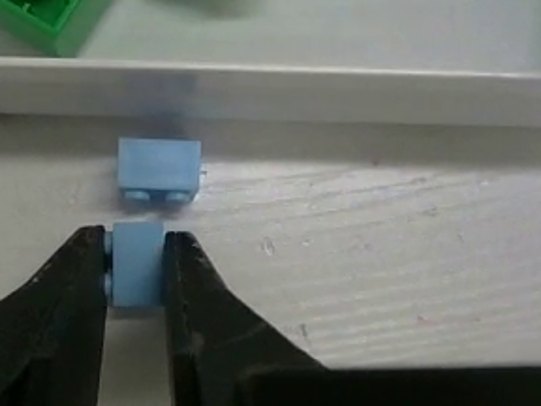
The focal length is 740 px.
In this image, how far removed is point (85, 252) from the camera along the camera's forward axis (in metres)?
0.125

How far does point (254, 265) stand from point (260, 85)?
0.043m

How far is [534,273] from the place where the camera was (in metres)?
0.165

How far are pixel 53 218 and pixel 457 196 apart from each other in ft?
0.283

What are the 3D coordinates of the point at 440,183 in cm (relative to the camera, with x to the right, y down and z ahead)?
(3.6, -0.4, 16.3)

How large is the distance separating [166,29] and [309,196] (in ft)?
0.154

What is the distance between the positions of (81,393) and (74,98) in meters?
0.059

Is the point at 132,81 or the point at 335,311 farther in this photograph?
the point at 335,311

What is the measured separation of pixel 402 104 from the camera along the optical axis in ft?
0.471

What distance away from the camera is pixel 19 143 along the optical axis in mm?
151

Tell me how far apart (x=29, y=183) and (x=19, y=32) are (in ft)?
0.108

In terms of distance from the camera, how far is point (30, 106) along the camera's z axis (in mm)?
140

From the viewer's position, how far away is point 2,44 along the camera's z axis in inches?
5.86

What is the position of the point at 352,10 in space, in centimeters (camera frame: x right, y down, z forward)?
(1.7, -4.2, 16.1)

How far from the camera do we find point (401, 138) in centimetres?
16.3

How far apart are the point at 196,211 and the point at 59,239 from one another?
0.096ft

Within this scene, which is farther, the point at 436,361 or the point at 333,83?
the point at 436,361

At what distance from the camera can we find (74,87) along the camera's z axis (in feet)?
0.415

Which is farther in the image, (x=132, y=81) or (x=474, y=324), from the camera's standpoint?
(x=474, y=324)

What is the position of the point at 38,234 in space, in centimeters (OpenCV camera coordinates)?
(-4.9, 0.7, 15.0)

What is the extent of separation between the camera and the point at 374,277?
6.28 inches
